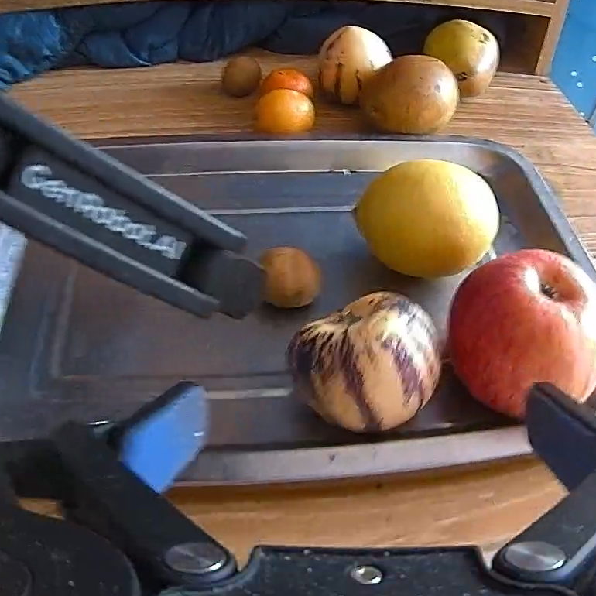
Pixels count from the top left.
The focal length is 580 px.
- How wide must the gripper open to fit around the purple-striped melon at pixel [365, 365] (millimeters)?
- ~52mm
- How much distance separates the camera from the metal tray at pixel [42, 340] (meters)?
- ~0.222m
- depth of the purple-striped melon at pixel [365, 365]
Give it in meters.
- ~0.186m
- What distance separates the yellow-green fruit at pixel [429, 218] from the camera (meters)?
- ~0.245m
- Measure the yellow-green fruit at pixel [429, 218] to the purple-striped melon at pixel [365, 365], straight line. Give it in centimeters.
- ~8.3cm
